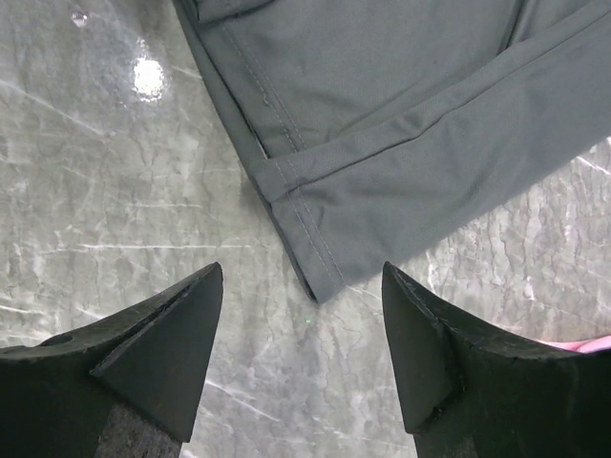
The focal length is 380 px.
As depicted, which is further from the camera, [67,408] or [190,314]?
[190,314]

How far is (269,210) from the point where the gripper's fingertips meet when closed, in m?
0.073

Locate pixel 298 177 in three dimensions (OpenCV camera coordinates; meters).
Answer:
(-0.008, -0.028, 0.214)

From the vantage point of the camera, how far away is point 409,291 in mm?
112

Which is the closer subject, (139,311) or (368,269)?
(139,311)

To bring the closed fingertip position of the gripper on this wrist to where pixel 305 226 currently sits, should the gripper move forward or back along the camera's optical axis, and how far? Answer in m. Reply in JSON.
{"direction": "forward", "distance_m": 0.069}

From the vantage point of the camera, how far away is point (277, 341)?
0.730 feet

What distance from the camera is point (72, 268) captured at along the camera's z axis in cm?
19.9

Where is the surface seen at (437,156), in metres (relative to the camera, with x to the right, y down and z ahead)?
(0.076, -0.043, 0.228)

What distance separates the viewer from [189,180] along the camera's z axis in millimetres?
205

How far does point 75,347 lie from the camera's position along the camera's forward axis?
0.226ft

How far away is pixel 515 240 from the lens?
244mm

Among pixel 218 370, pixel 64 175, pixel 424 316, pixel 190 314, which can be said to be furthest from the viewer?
pixel 218 370

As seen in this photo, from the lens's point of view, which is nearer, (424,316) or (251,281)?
(424,316)

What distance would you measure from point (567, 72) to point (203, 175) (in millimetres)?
236

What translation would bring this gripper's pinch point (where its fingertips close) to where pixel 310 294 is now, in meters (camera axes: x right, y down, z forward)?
(0.004, 0.021, 0.074)

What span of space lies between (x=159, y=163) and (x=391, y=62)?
5.63 inches

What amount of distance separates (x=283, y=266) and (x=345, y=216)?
0.047m

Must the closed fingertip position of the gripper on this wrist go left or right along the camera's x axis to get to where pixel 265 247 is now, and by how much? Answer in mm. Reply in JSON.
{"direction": "left", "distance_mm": 22}

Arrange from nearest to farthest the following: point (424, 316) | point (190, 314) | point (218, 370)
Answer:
point (424, 316) < point (190, 314) < point (218, 370)

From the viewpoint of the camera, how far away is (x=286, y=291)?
220mm

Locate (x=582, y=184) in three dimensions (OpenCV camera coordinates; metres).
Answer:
(0.181, -0.028, 0.249)

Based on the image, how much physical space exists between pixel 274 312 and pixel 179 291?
114 mm

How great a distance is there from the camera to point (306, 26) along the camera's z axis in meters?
0.207

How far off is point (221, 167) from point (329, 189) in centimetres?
6.2

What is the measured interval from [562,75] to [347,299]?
0.198 m

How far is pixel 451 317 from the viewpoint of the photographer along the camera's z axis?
92 millimetres
